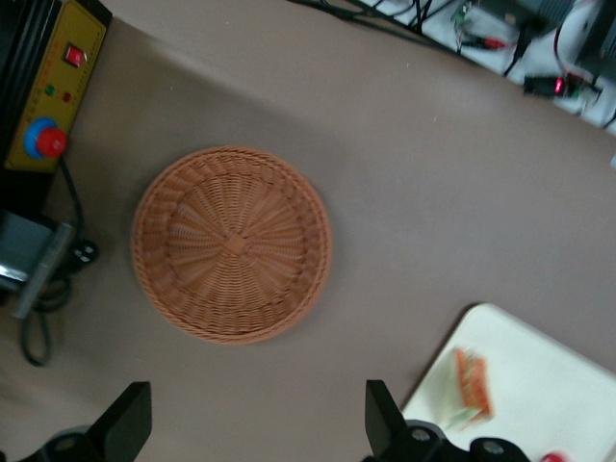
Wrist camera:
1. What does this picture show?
A view from above of a grey-brown surface with a round wicker basket in the middle, a white board with a wrapped orange and white item on it, a yellow control panel, cables and electronics near the edges, and black gripper parts at the bottom.
2. Please report the distance between the lens and the spot at 148,174. Use centimeters. Number only.
58.1
3. Please report the distance between the lens and the spot at 454,76. Use centimeters. Number only.
58.1
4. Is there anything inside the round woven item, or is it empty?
It is empty.
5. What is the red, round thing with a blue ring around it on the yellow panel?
A push button
